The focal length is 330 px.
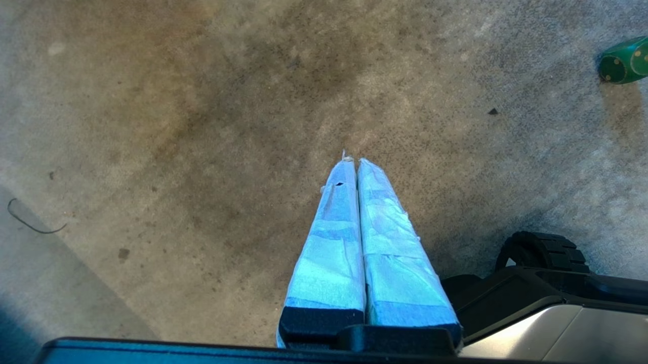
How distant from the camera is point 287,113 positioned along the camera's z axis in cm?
51.2

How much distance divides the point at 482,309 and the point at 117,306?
614 millimetres

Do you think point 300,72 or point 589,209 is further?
point 589,209

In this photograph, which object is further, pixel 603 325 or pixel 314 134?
pixel 314 134

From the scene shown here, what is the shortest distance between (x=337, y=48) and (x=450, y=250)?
0.382 metres

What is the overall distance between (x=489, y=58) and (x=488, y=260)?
1.096 ft

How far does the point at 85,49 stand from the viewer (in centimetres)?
49.5

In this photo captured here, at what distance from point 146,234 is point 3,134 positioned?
0.272m

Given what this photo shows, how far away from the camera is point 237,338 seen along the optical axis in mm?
610

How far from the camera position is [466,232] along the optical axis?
1.818ft

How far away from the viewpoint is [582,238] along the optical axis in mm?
553

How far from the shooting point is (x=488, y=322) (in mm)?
340

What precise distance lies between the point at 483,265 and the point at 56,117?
29.63 inches

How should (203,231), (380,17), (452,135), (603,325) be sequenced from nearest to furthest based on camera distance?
1. (603,325)
2. (380,17)
3. (452,135)
4. (203,231)

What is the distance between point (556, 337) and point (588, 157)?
34.0 centimetres

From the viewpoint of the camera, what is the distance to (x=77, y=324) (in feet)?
2.006

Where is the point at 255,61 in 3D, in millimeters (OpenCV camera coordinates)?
(-105, -191, 495)

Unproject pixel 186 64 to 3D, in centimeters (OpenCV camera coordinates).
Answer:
(-21.2, -18.7, 49.8)

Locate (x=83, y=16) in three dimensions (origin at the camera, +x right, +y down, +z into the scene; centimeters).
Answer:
(-36.0, -25.5, 48.4)

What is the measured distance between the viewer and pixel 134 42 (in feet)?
1.611

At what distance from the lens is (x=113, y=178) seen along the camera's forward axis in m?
0.542

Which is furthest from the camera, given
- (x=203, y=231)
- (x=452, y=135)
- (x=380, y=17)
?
(x=203, y=231)

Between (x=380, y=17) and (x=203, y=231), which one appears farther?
(x=203, y=231)
